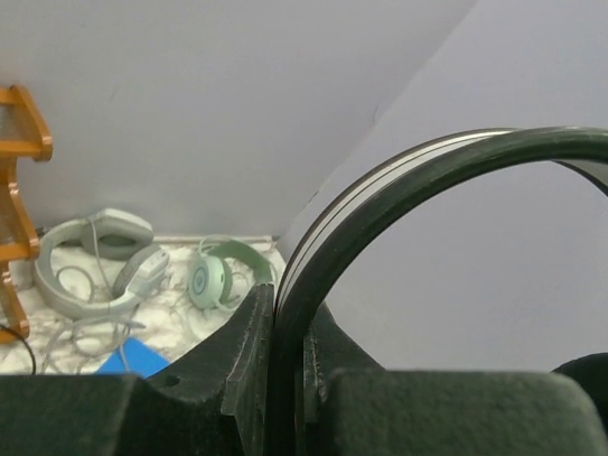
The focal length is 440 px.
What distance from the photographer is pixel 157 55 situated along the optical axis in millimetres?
591

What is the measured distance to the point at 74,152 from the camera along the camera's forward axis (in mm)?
653

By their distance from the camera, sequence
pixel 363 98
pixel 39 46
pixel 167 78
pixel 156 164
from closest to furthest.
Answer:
1. pixel 39 46
2. pixel 167 78
3. pixel 156 164
4. pixel 363 98

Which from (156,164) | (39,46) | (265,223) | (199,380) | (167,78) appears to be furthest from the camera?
(265,223)

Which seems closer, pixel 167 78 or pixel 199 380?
pixel 199 380

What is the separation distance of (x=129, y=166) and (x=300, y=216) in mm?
482

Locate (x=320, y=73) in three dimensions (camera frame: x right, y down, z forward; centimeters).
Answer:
(2.9, -26.4, 75.8)

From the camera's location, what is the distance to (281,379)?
100mm

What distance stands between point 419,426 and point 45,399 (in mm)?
28

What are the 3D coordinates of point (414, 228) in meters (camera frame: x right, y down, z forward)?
(0.224, 0.000, 0.886)

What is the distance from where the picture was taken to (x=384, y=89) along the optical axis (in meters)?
0.87

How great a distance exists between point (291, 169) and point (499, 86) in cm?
43.1

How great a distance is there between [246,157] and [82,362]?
17.68 inches

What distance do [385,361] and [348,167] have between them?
1.429 feet

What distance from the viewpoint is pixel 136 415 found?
0.104ft

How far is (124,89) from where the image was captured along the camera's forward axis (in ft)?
2.00

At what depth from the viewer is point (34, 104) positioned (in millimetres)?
516

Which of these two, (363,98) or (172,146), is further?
(363,98)

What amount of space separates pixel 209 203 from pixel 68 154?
0.31 meters

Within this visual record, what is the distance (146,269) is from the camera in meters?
0.72

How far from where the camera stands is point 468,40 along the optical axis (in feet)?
2.65

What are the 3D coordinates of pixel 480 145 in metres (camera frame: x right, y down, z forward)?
(0.039, -0.018, 0.097)

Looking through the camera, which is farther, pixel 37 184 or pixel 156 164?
pixel 156 164
